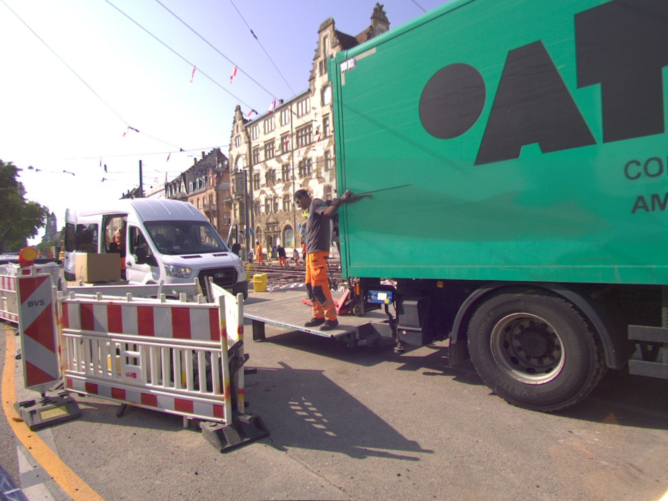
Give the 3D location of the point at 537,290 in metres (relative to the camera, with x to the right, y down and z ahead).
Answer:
(1.61, 0.31, 3.44)

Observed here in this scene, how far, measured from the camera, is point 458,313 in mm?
4614

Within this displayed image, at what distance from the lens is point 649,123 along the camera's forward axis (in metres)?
2.95

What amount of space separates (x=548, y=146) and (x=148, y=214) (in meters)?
8.30

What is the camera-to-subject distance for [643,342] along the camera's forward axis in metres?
3.06

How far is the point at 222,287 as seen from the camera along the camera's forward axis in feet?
28.5

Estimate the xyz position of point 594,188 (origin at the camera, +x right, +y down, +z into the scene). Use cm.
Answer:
(185, -43, 310)

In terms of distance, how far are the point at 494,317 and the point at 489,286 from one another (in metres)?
0.26

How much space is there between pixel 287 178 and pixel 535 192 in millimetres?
49431

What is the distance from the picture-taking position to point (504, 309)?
11.9 feet

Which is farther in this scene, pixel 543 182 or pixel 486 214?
pixel 486 214

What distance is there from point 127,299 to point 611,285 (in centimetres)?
511

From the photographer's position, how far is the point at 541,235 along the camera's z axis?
11.3ft

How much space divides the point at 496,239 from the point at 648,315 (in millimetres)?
1346

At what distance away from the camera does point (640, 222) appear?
9.78ft

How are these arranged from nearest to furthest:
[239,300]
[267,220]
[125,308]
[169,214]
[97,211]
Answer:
1. [125,308]
2. [239,300]
3. [169,214]
4. [97,211]
5. [267,220]

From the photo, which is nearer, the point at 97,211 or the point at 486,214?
the point at 486,214

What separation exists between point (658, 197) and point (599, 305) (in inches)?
33.8

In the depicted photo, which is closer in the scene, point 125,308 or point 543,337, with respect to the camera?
point 543,337

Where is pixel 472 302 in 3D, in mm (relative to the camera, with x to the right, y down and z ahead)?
(1277, 472, 3955)

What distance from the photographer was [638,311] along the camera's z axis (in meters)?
3.68

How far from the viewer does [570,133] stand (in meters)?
3.26

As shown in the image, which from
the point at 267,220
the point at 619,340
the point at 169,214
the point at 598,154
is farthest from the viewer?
the point at 267,220
